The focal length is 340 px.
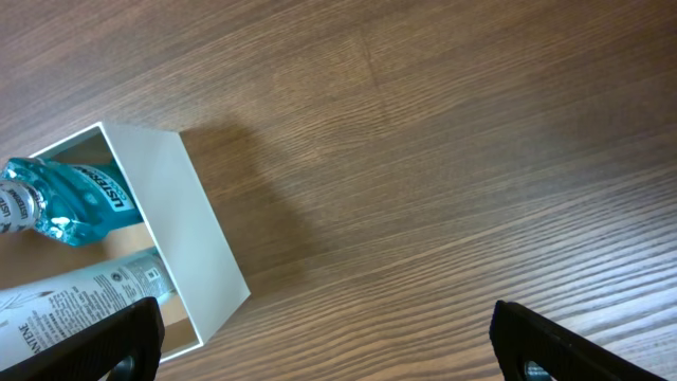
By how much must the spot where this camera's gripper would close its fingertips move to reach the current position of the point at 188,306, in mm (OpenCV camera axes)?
(-111, 54, 165)

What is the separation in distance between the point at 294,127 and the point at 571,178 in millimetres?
265

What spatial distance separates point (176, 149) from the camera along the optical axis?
33.5 cm

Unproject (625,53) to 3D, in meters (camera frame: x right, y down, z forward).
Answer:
(0.258, -0.121, 0.303)

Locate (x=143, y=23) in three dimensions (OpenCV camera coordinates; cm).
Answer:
(-19.7, -17.0, 34.9)

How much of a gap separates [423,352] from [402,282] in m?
0.076

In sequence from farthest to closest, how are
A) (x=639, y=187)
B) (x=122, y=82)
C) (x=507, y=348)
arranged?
1. (x=122, y=82)
2. (x=639, y=187)
3. (x=507, y=348)

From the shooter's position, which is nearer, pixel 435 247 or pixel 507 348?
pixel 507 348

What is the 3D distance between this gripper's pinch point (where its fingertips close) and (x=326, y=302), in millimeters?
267

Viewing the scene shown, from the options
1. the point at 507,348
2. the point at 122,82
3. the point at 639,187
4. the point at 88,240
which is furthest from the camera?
the point at 122,82

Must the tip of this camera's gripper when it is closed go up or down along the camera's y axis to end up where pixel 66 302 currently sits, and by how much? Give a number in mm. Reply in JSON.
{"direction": "down", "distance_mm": 35}

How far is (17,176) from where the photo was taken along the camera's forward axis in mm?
224

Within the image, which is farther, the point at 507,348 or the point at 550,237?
the point at 550,237

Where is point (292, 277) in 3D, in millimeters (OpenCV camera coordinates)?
(-44, 91, 351)

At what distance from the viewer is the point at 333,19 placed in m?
0.328

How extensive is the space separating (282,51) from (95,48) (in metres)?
0.202

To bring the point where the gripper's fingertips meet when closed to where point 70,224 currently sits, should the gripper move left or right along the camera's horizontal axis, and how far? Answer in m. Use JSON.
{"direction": "left", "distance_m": 0.180}

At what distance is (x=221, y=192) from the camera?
35.3 cm

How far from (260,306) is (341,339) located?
9.0 cm

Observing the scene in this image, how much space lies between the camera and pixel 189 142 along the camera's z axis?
353 mm

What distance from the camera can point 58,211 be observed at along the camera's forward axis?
0.228 metres

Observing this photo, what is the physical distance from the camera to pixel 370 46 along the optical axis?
32.6 cm

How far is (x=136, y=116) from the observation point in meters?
0.357

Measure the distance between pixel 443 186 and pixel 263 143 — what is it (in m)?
0.181

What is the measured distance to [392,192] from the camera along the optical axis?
334 millimetres

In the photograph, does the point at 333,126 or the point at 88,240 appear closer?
the point at 88,240

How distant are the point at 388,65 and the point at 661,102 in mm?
243
